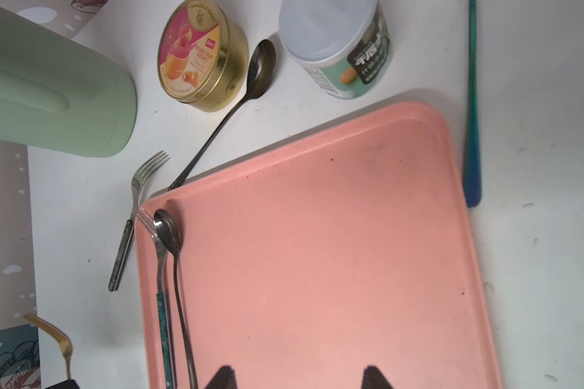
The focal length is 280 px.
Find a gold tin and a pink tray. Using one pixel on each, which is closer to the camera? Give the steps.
Gold tin: pixel (202, 55), depth ≈ 27.7 cm
Pink tray: pixel (330, 282), depth ≈ 24.8 cm
Compare the depths: 24.8 < 27.7
Closer: pink tray
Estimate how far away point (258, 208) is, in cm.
28.7
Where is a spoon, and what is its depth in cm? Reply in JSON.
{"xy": [264, 55], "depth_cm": 26.0}
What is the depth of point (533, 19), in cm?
18.3
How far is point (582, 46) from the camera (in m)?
0.171
